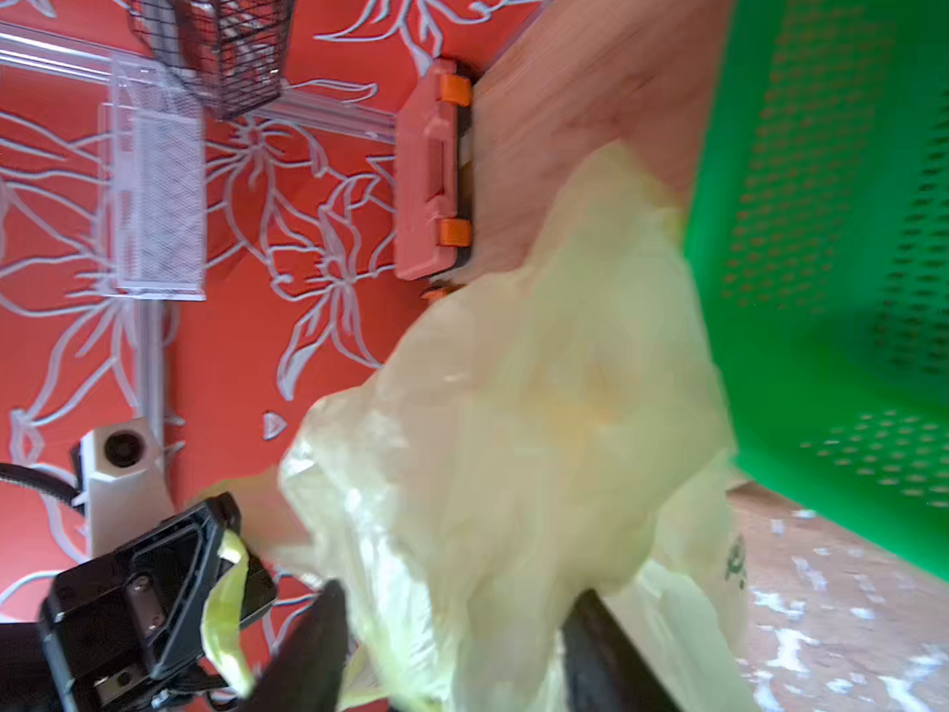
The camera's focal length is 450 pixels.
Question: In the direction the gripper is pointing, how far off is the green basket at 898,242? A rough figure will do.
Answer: 16 cm

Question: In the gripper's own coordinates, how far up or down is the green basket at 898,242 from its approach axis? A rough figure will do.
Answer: 3 cm up

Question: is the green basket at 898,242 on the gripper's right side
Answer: Yes

